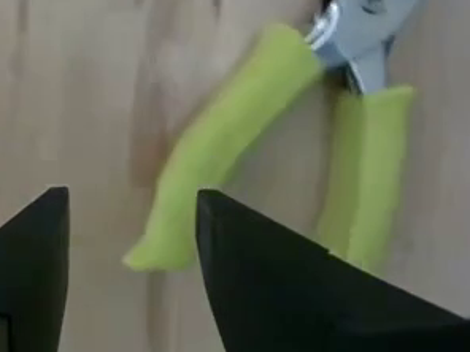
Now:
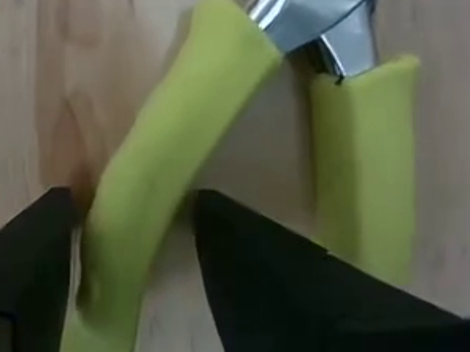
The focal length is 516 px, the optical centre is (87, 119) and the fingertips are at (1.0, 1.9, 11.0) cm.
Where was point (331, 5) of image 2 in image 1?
[360, 43]
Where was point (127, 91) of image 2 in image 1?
[204, 83]
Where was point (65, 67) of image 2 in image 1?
[162, 59]
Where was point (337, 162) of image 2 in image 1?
[346, 158]
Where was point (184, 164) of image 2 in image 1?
[240, 141]
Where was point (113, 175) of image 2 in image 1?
[184, 145]
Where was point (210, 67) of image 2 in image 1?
[273, 70]
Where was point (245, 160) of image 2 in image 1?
[283, 146]
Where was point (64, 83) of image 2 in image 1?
[159, 70]
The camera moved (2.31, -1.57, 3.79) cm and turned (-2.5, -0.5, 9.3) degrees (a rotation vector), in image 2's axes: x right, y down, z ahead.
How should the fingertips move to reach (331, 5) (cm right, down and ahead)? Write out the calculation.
In image 1: (360, 43)
Lens distortion: small
With the camera's turn undone = (360, 43) rotated by (2.5, 0.5, -9.3) degrees = (350, -25)
Disparity in y = -25 - 5 = -30 px
Pixels from centre = -25 - 119 = -144 px
Depth = (focal length * move down - pixels from centre * move ahead) / disparity = (516 * (-1.57) - (-144) * 3.79) / (-30) = (-810.12 - (-545.76)) / (-30) = -264.36 / (-30) = 8.8 cm
Right of the camera = (x - centre x) * depth / focal length = (331 - 87) * 8.8 / 516 = 4.2 cm
Down from the camera = (y - centre y) * depth / focal length = (5 - 119) * 8.8 / 516 = -1.9 cm
From the fingertips = (right, down, depth) - fingertips = (4.2, -1.9, 8.8) - (1.0, 1.9, 11.0) = (3.2, -3.8, -2.2) cm
Between the fingers? no
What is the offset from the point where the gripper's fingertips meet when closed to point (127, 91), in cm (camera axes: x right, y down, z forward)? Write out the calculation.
In image 1: (204, 83)
Lens distortion: small
With the camera's turn undone = (204, 83) rotated by (2.5, 0.5, -9.3) degrees = (200, 41)
Disparity in x = 200 - 127 = 73 px
Pixels from centre = 200 - 87 = 113 px
Depth = (focal length * move right - pixels from centre * move ahead) / disparity = (516 * 2.31 - 113 * 3.79) / 73 = (1191.96 - 428.27) / 73 = 763.69 / 73 = 10.5 cm
Right of the camera = (x - centre x) * depth / focal length = (127 - 87) * 10.5 / 516 = 0.8 cm
Down from the camera = (y - centre y) * depth / focal length = (91 - 119) * 10.5 / 516 = -0.6 cm
From the fingertips = (right, down, depth) - fingertips = (0.8, -0.6, 10.5) - (1.0, 1.9, 11.0) = (-0.2, -2.5, -0.5) cm
Between the fingers? no
